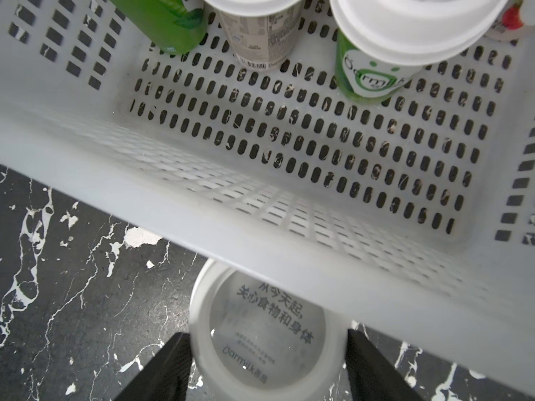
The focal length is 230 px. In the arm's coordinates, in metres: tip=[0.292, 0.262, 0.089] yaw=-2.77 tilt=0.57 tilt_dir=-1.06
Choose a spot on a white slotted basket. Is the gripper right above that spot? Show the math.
White slotted basket: at (425, 210)
Where the gripper would land: (270, 337)
Gap right in the picture ~ 0.101 m
Gap up in the picture ~ 0.057 m
Picture right, in the arm's axes = (cos(yaw), sin(yaw)) = (cos(-2.77), sin(-2.77)) = (-0.932, -0.363)
Picture up, in the arm's axes = (-sin(yaw), cos(yaw)) = (0.363, -0.932)
Move = gap right * picture right + gap up * picture up = 0.101 * (-0.932, -0.363) + 0.057 * (0.363, -0.932) = (-0.073, -0.090) m
Goal = tip + move = (0.292, 0.262) + (-0.073, -0.090) = (0.219, 0.172) m
Length of the move = sqrt((-0.073)**2 + (-0.090)**2) = 0.116 m
Lined up (within 0.02 m)? 0.116 >= 0.02, so no
